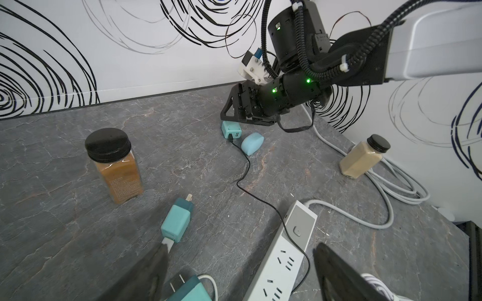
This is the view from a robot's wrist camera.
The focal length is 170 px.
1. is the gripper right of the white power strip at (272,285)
Nope.
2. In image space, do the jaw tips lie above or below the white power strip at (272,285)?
The jaw tips appear above the white power strip at (272,285) in the picture.
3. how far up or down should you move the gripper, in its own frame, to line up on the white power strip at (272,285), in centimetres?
The gripper should go 15.0 centimetres down.
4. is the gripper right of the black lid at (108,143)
Yep.
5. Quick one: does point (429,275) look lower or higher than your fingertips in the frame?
In the frame, point (429,275) appears lower than the fingertips.
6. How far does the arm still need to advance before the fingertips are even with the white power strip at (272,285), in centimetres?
That'd be 5.7 centimetres.
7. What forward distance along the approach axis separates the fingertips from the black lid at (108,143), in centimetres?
It's 11.7 centimetres.
